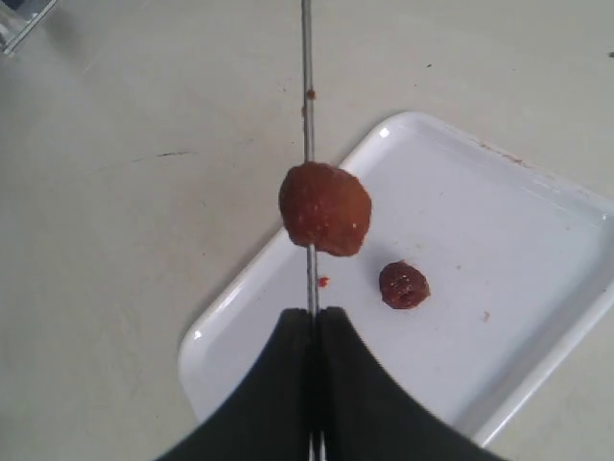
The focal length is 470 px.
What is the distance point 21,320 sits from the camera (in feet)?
1.66

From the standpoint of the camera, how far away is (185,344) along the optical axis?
35.3 centimetres

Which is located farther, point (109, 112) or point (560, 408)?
point (109, 112)

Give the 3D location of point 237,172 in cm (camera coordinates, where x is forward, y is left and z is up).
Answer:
(43.9, 6.3, 3.6)

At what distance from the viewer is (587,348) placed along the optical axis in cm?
23.1

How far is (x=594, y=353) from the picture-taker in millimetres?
228

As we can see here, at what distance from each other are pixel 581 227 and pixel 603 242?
0.01 m

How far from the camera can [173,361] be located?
365 mm

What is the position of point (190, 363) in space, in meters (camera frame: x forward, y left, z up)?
(0.347, 0.084, -0.111)

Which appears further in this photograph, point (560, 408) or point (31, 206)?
point (31, 206)

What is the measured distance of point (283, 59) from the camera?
490 millimetres

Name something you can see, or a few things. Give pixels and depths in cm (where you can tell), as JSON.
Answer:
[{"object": "threaded date", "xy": [326, 208], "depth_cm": 10.9}, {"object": "metal skewer", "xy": [308, 95]}, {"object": "tray", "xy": [524, 245], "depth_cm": 26.9}]

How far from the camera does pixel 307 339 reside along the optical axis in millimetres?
101

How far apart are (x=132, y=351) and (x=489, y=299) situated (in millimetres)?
285

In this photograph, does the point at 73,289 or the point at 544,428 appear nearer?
the point at 544,428

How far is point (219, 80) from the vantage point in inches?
21.13

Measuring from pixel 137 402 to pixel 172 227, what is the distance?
0.16 metres

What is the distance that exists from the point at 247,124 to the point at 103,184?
20.8cm
